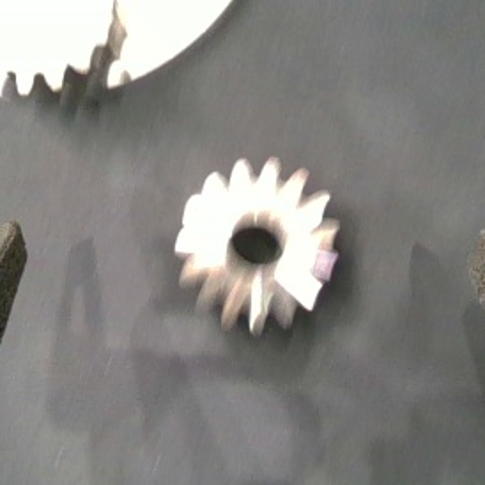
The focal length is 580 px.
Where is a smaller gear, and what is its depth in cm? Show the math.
Pixel: (257, 264)
Edge pixels: (182, 224), (331, 265)
Apparent size = sqrt((331 - 182)^2 + (265 - 224)^2) = 155 px
Actual size: about 4.2 cm
Distance from the camera = focal length * actual size / apparent size = 580 * 4.2 / 155 = 15.7 cm
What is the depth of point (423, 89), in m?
0.175
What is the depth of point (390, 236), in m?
0.177
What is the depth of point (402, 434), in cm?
18.0
